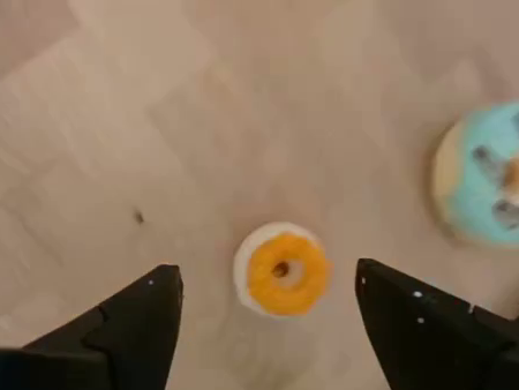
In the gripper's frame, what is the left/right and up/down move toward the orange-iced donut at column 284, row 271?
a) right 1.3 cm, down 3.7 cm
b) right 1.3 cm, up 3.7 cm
a) right 1.3 cm, down 3.7 cm
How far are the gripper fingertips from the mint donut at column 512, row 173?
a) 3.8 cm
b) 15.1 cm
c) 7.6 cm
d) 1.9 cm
b) 15.1 cm
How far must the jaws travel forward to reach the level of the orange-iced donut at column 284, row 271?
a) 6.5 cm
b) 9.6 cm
a) 6.5 cm
